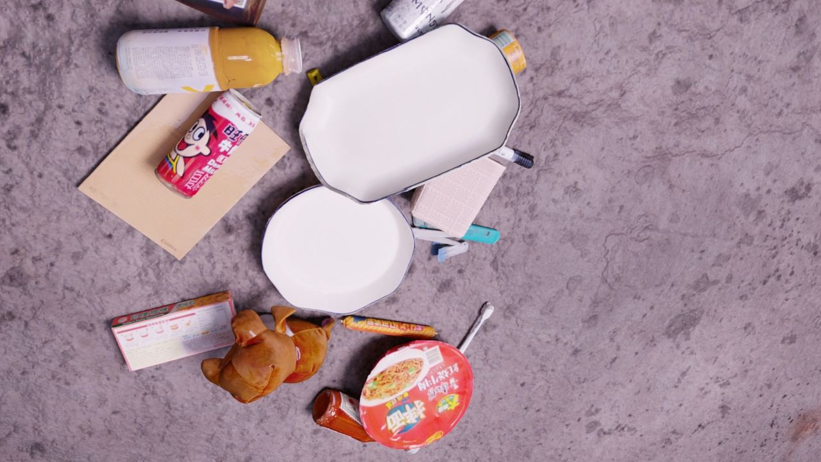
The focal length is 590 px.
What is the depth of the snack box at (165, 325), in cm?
81.6
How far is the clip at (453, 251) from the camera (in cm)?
88.8
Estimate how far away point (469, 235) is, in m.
0.871
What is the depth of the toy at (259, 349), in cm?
81.3
